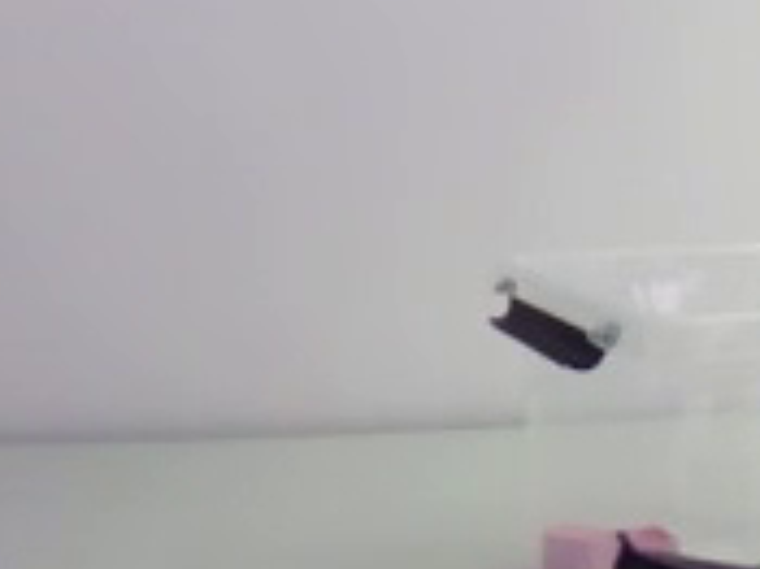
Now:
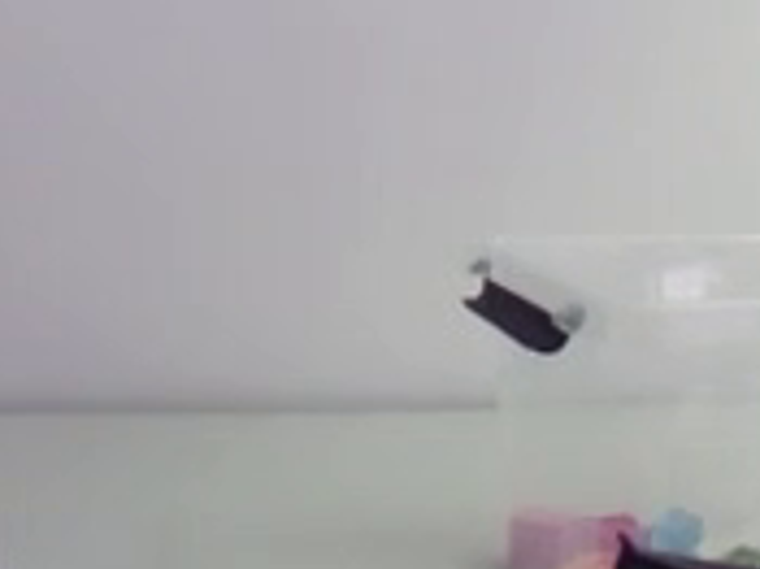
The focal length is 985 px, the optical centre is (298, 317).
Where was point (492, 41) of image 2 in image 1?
[505, 58]
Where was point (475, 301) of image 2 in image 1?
[502, 320]
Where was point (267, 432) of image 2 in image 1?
[291, 455]
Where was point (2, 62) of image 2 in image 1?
[16, 93]
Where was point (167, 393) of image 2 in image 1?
[190, 419]
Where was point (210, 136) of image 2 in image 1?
[226, 162]
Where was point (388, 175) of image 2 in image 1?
[405, 196]
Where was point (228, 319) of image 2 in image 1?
[249, 343]
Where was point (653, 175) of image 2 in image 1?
[668, 187]
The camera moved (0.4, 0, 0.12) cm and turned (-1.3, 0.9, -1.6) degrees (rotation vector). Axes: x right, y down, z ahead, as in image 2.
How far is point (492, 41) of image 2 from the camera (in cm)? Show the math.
Match in image 1: (505, 58)
Lens distortion: too large to triangulate
Depth by eye ≈ 74.9 cm
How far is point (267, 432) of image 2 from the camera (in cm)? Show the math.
Match in image 1: (291, 455)
Lens distortion: small
Corrected for the turn = (291, 455) rotated by (1.3, -0.9, 1.6) degrees = (272, 432)
Disparity in x = 272 - 267 = 5 px, too small to triangulate
Depth by eye ≈ 75.9 cm
